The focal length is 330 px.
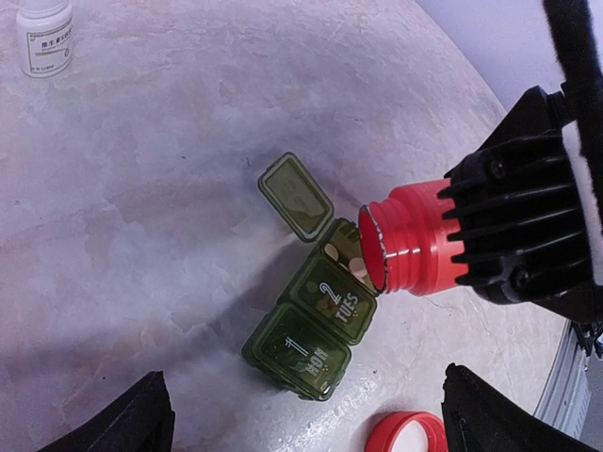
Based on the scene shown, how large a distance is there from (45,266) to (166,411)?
8.2cm

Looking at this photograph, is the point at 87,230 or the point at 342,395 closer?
the point at 87,230

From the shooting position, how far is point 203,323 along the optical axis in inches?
5.46

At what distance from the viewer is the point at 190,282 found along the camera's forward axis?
14.4 centimetres

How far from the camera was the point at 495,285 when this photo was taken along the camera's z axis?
2.50 inches

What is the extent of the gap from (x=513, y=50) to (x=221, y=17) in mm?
592

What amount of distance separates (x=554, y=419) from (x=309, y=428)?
11.75 inches

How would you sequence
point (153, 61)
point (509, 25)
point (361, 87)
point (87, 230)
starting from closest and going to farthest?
point (87, 230)
point (153, 61)
point (361, 87)
point (509, 25)

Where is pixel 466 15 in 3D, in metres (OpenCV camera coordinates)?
(0.349, -0.448, 0.548)

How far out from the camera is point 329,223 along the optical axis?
17.3 cm

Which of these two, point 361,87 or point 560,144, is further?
point 361,87

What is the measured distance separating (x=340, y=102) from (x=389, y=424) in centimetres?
22.8

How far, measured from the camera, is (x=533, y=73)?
0.498 m

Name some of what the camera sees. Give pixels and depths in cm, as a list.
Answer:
- end lid [296, 196]: 16.6 cm
- red bottle [414, 250]: 13.1 cm
- containers [316, 325]: 13.7 cm

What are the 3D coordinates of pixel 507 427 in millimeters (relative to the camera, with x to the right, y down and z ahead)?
(47, 46, 56)

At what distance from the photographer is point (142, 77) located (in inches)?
6.85

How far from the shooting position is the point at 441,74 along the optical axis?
0.401 metres

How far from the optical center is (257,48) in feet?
0.768
